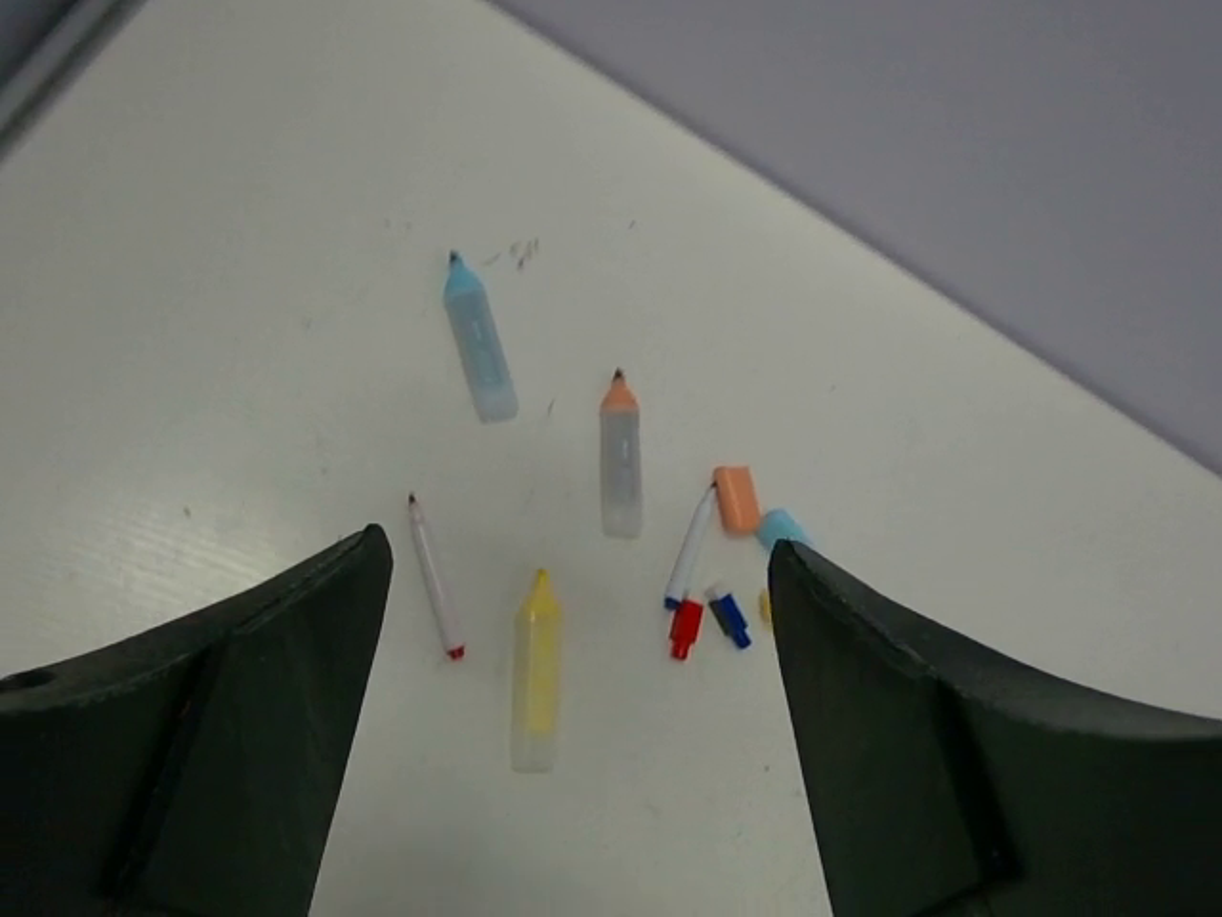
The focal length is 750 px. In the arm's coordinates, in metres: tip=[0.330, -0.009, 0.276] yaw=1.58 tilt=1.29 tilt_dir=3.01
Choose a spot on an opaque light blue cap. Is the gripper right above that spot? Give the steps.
Opaque light blue cap: at (774, 520)
Spot straight below the gripper: (369, 673)
Error right in the image: about 0.234 m
Error up in the image: about 0.106 m
Image right, in the arm's axes = (cos(yaw), sin(yaw)) = (cos(1.58), sin(1.58)) = (-0.009, 1.000)
Image up, in the arm's axes = (-sin(yaw), cos(yaw)) = (-1.000, -0.009)
Move = error right * image right + error up * image up = 0.234 * (-0.009, 1.000) + 0.106 * (-1.000, -0.009) = (-0.108, 0.233) m
Goal = tip + move = (0.330, -0.009) + (-0.108, 0.233) = (0.222, 0.224) m
Distance to move = sqrt((-0.108)^2 + 0.233^2) = 0.257 m
Lined up (within 0.02 m)? 0.257 >= 0.02, so no
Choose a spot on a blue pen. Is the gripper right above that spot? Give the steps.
Blue pen: at (464, 297)
Spot straight below the gripper: (369, 673)
Error right in the image: about 0.025 m
Error up in the image: about 0.217 m
Image right, in the arm's axes = (cos(yaw), sin(yaw)) = (cos(1.58), sin(1.58)) = (-0.009, 1.000)
Image up, in the arm's axes = (-sin(yaw), cos(yaw)) = (-1.000, -0.009)
Move = error right * image right + error up * image up = 0.025 * (-0.009, 1.000) + 0.217 * (-1.000, -0.009) = (-0.217, 0.023) m
Goal = tip + move = (0.330, -0.009) + (-0.217, 0.023) = (0.113, 0.014) m
Distance to move = sqrt((-0.217)^2 + 0.023^2) = 0.218 m
Lined up (within 0.02 m)? 0.218 >= 0.02, so no
